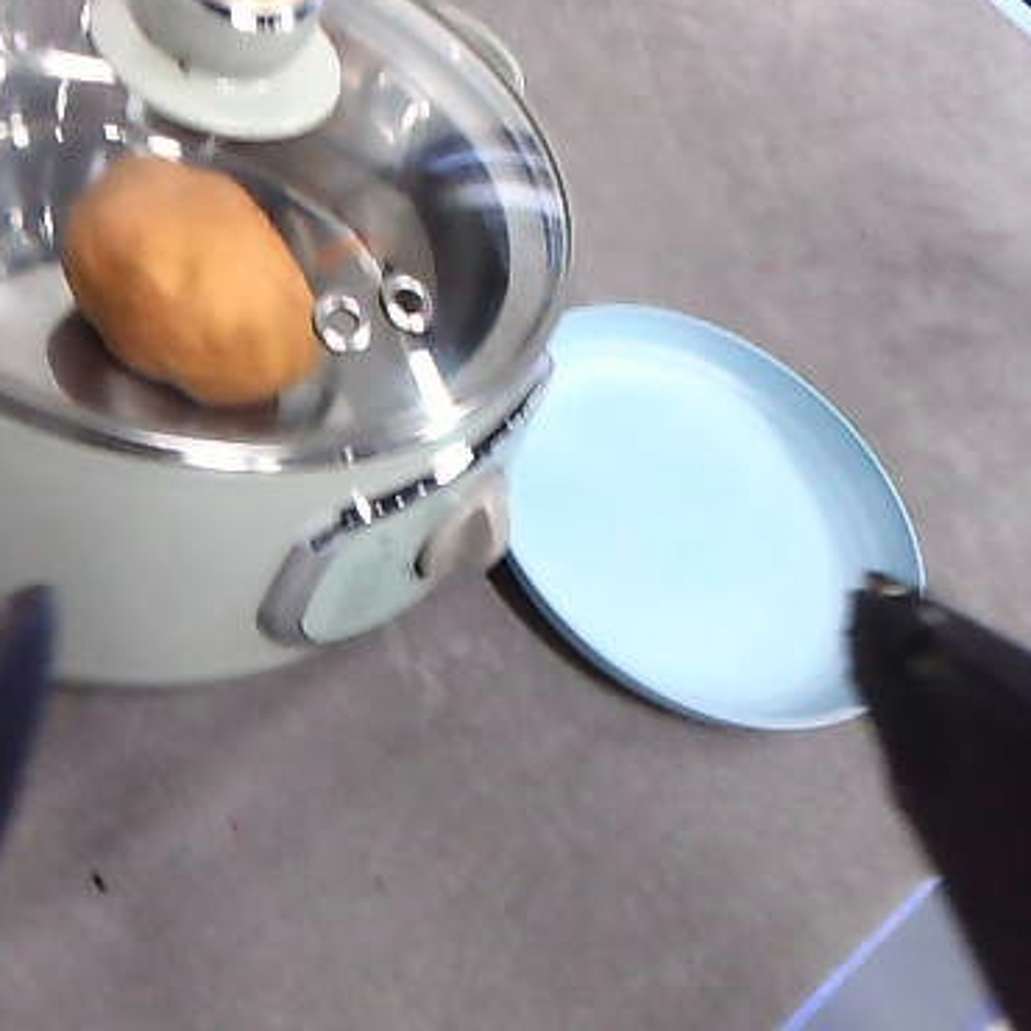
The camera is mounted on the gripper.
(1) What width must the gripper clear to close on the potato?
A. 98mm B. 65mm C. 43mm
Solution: B
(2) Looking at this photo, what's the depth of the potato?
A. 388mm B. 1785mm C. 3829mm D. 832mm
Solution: A
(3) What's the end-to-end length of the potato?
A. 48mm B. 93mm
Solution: B
